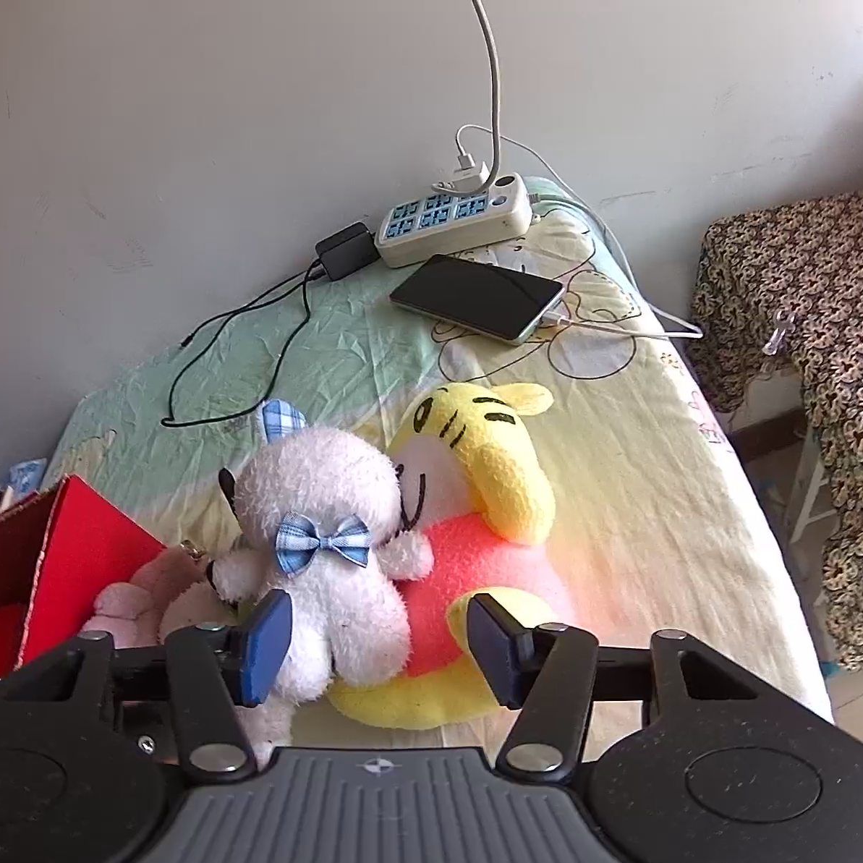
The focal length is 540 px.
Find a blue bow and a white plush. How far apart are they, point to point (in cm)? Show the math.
Blue bow: at (296, 540), depth: about 22.3 cm
White plush: at (349, 628), depth: about 21.7 cm
Difference across the image: about 4.2 cm
Depth difference = 22.3 - 21.7 = 0.6 cm
Distance = sqrt(difference across the image^2 + depth difference^2) = sqrt(4.2^2 + 0.6^2) = 4.2 cm
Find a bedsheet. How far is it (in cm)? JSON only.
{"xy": [662, 537], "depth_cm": 26.5}
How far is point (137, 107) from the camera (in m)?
0.467
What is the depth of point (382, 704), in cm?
22.7
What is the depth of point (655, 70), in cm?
44.5
